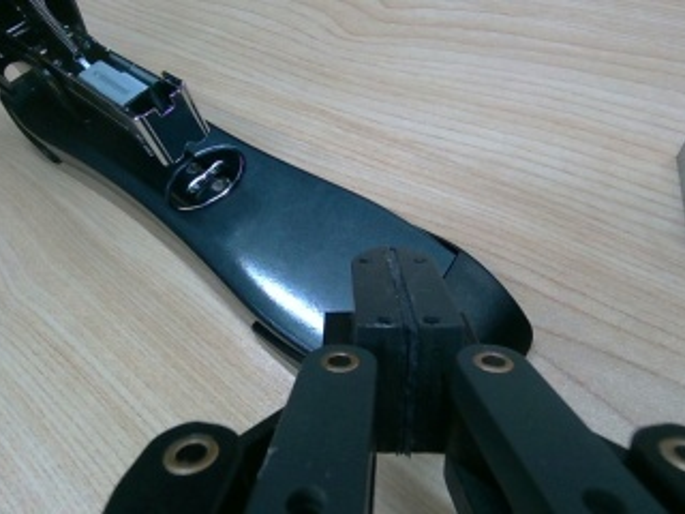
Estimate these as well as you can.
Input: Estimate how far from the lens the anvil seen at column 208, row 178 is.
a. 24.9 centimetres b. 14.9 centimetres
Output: b
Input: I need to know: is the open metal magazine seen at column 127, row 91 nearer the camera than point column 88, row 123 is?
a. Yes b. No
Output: a
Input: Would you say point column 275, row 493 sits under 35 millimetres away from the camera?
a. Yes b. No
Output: b
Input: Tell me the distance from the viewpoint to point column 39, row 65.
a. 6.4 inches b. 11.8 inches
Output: a
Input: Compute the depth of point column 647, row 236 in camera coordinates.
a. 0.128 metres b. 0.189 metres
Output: a
